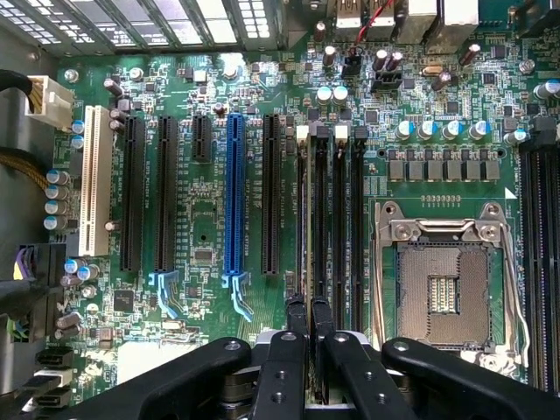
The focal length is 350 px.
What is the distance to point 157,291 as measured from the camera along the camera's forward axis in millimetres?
185

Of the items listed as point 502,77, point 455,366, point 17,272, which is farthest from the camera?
point 502,77

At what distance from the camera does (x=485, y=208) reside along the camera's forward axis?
0.190 metres

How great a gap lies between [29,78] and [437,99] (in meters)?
0.226

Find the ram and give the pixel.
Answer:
(308, 219)

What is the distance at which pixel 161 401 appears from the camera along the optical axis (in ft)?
0.252

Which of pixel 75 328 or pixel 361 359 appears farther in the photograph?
pixel 75 328

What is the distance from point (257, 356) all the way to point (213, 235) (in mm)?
106

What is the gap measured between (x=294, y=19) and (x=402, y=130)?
0.088 metres

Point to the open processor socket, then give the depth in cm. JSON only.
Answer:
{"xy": [442, 292], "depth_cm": 18.8}

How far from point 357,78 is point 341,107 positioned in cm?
2.0

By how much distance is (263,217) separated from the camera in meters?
0.195

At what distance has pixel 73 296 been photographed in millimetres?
203

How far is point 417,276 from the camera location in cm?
18.9

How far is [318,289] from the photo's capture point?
0.629 feet

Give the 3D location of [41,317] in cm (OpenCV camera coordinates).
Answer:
(-13.1, 5.7, 18.8)

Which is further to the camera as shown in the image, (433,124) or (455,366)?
(433,124)

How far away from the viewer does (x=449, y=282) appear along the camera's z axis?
0.188 m

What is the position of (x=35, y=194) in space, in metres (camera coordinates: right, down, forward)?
(-0.144, -0.011, 0.201)
